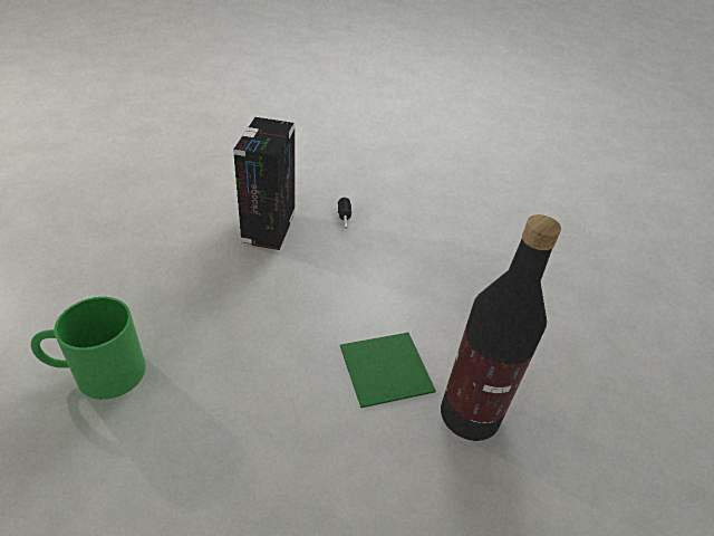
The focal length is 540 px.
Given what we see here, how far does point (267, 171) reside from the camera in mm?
786

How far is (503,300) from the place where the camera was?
52.4cm

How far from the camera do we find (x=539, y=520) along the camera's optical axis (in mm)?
590

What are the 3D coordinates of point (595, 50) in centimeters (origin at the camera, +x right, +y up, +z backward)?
(74.6, 68.0, -169.8)

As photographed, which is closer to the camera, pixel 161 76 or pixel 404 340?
pixel 404 340

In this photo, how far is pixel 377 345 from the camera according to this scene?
2.455 ft

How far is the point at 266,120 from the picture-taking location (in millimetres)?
839

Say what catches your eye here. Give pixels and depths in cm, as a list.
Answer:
- box (266,182): 79.9 cm
- bottle (500,337): 53.2 cm
- tile (386,370): 71.9 cm
- mug (98,363): 61.4 cm

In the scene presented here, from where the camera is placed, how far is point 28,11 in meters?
1.57

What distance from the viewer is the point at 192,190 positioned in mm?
988

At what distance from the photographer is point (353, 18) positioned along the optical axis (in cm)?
174.6

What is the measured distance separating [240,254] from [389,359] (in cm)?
30.6

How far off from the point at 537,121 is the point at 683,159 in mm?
331

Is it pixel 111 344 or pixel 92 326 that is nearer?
pixel 111 344

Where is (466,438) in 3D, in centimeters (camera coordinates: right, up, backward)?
(13.3, -20.5, -65.4)

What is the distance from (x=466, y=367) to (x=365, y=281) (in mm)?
291

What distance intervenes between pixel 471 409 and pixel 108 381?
16.69 inches

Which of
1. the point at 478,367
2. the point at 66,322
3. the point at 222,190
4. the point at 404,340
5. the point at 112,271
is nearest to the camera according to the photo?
the point at 478,367
